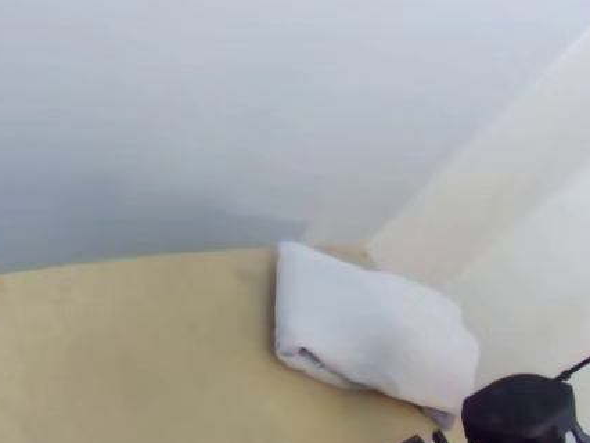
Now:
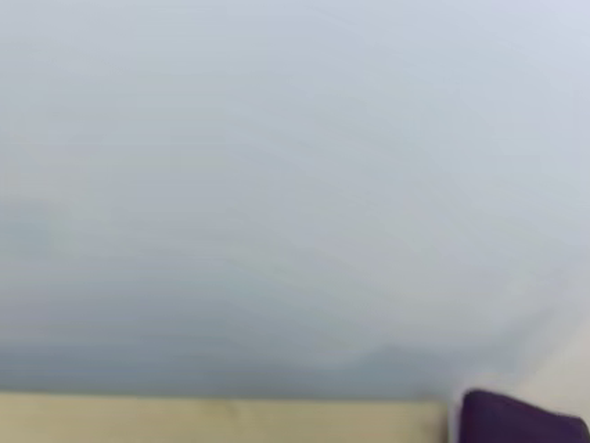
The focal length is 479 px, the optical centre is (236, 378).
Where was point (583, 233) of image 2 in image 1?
[418, 74]
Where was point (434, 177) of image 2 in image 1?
[207, 8]
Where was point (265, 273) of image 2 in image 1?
[16, 140]
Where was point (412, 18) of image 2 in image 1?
out of view
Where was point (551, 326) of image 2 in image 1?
[391, 176]
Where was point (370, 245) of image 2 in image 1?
[137, 92]
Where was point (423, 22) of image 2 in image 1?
out of view
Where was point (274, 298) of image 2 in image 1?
[35, 166]
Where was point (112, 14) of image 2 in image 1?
out of view
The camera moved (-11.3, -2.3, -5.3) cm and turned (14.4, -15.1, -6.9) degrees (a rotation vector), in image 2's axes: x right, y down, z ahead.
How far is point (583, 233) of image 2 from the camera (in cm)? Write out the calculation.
Same point in image 1: (418, 74)
Lens distortion: too large to triangulate
Depth ≈ 62.6 cm
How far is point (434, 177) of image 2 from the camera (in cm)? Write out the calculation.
Same point in image 1: (207, 8)
Lens distortion: too large to triangulate
Depth ≈ 48.4 cm
